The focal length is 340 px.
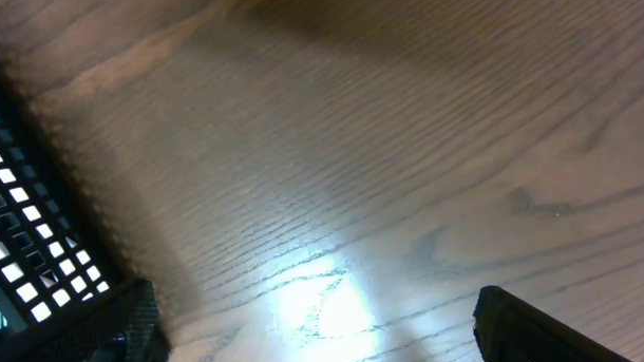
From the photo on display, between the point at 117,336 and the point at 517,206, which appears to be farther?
the point at 517,206

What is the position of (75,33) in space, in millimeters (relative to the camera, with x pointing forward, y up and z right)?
(205, 91, -152)

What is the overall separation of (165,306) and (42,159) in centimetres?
12.7

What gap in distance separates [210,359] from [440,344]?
0.170 meters

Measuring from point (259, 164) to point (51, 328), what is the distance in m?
0.161

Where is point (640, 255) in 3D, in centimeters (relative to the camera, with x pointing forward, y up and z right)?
(23.4, -5.0, 21.4)

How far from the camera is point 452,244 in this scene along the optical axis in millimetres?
233

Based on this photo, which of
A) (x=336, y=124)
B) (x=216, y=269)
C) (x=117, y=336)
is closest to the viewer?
(x=117, y=336)

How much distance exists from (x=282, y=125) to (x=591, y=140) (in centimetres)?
19.5

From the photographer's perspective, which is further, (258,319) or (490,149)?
(258,319)

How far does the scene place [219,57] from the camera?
20.8cm

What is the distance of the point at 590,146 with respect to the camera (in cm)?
21.9

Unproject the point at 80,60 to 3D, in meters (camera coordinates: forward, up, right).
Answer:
(0.208, 0.075, -0.151)

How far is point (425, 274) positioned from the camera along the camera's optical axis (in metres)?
0.238

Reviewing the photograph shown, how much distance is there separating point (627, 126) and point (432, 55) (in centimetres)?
13.1

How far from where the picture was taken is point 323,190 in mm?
225

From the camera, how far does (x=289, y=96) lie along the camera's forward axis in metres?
0.213

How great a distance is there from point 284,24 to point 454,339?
24.3 centimetres

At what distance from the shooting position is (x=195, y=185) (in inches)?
8.84

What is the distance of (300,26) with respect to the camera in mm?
204

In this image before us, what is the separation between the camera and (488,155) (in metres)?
0.221

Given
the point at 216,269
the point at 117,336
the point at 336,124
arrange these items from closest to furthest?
1. the point at 117,336
2. the point at 336,124
3. the point at 216,269

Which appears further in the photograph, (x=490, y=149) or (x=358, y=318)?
(x=358, y=318)
